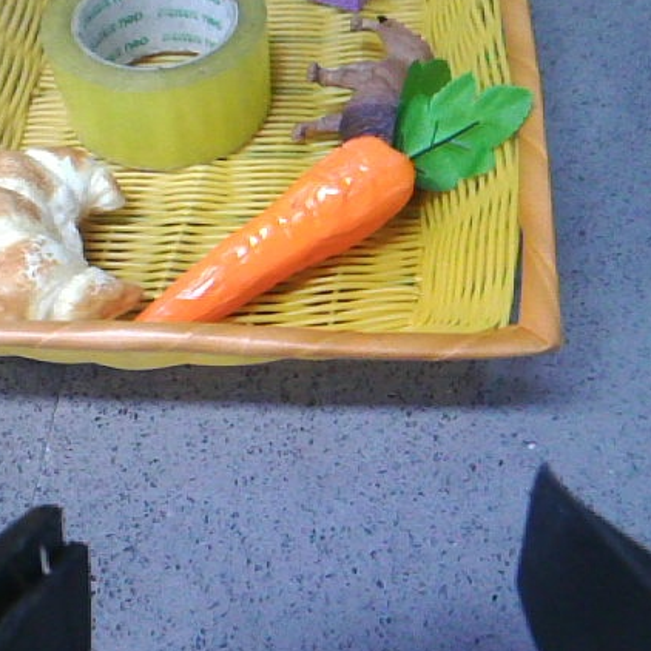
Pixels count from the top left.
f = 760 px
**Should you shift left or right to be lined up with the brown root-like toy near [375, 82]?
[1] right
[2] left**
1

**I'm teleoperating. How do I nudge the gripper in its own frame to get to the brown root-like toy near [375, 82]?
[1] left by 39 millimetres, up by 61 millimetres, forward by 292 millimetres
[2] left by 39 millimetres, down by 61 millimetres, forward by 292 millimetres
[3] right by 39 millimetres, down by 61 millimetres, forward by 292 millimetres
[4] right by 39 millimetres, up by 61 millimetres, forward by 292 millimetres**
4

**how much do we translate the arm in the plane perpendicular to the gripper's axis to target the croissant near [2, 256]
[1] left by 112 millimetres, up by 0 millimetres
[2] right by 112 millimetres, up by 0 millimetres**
1

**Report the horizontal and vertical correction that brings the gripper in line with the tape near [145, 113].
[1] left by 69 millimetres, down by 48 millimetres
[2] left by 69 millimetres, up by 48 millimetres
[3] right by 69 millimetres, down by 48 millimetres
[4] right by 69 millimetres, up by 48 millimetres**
2

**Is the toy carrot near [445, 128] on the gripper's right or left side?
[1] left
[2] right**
2

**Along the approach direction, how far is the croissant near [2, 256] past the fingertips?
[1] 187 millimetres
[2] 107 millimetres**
1

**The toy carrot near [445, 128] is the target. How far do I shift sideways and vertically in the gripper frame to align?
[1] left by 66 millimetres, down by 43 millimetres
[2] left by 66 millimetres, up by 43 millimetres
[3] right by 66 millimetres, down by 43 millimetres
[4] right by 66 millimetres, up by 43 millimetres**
4

